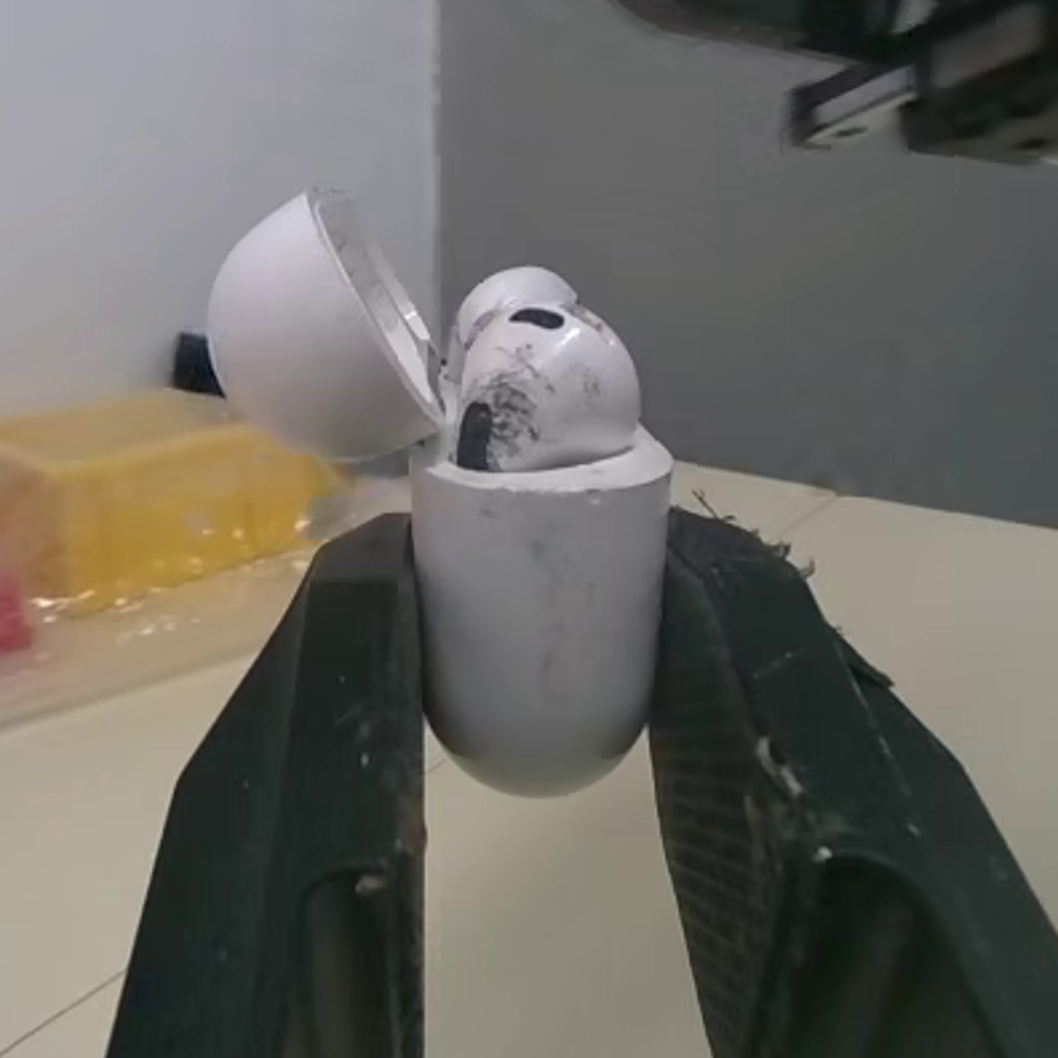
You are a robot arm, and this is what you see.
Operator: Would the earbud seen at (x=551, y=399) go between two walls 0.03 m apart? (Y/N)
Robot: Y
